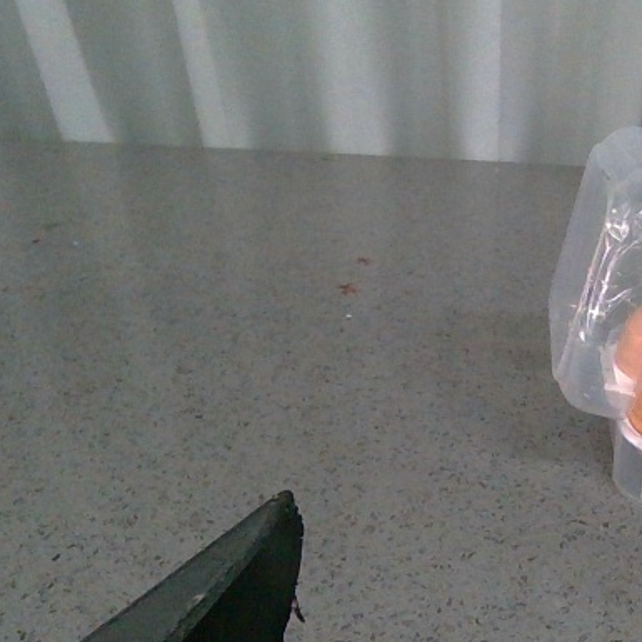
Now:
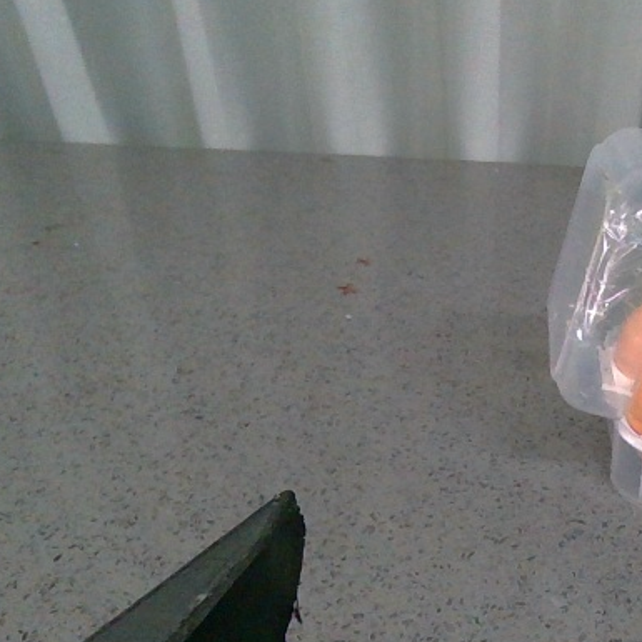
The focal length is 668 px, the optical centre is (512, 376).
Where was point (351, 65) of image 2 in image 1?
[351, 64]
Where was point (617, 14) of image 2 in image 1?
[618, 13]
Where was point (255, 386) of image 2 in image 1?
[255, 385]
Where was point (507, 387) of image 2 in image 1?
[508, 387]
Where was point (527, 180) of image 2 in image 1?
[528, 180]
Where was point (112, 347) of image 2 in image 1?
[111, 346]
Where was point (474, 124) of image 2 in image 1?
[474, 123]
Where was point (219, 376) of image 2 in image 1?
[219, 375]
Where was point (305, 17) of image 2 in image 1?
[306, 16]
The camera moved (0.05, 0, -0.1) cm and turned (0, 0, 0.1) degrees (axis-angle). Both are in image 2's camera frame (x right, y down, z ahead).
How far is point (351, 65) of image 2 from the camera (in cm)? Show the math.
In image 1: (351, 64)
Lens distortion: small
Corrected for the turn = (351, 64) rotated by (0, 0, -0.1) degrees = (350, 64)
Disparity in x = 350 - 351 = -1 px, too small to triangulate
Estimated depth: about 70.4 cm
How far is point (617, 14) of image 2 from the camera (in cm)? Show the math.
In image 1: (618, 13)
Lens distortion: small
Corrected for the turn = (618, 13) rotated by (0, 0, -0.1) degrees = (617, 13)
Disparity in y = 13 - 14 = -1 px, too small to triangulate
Estimated depth: about 66.8 cm
